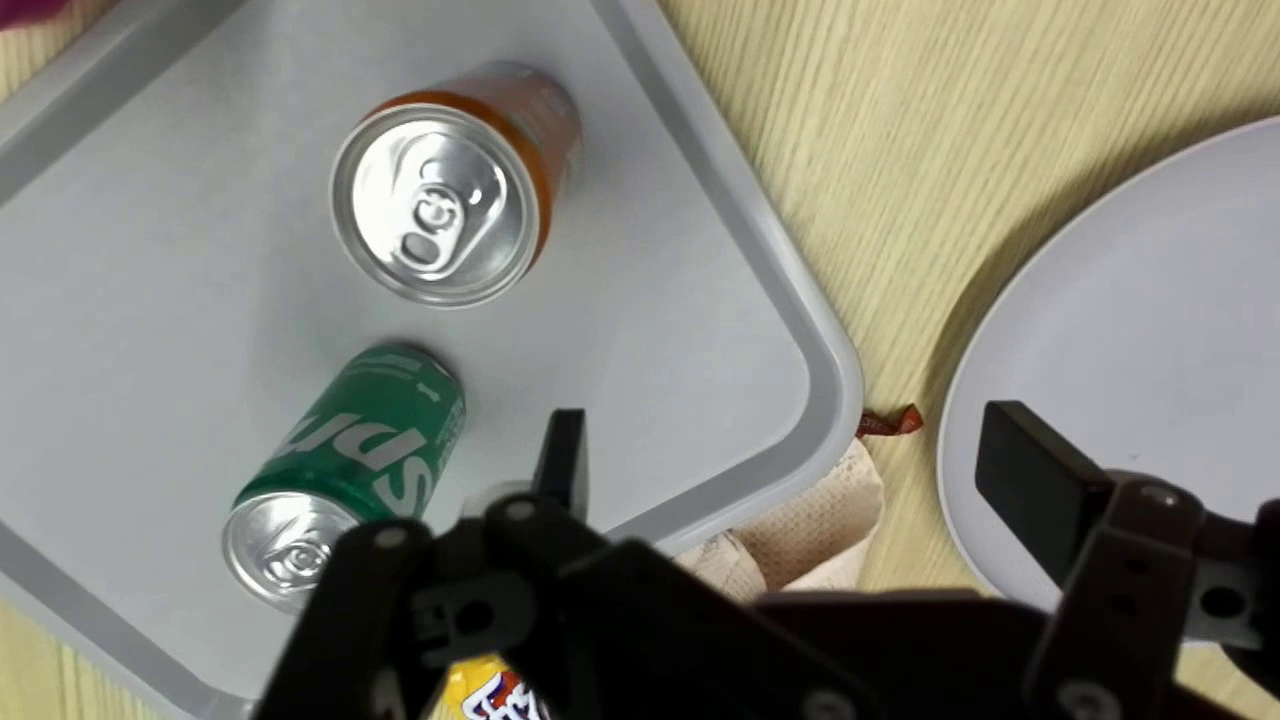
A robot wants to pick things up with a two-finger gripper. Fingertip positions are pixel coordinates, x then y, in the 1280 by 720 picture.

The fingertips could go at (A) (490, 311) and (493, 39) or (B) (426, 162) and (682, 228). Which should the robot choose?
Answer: A

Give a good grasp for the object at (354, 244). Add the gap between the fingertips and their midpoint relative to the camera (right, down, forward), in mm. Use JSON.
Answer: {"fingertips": [[360, 78], [557, 277]], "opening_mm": 77, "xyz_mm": [-53, -49, 212]}

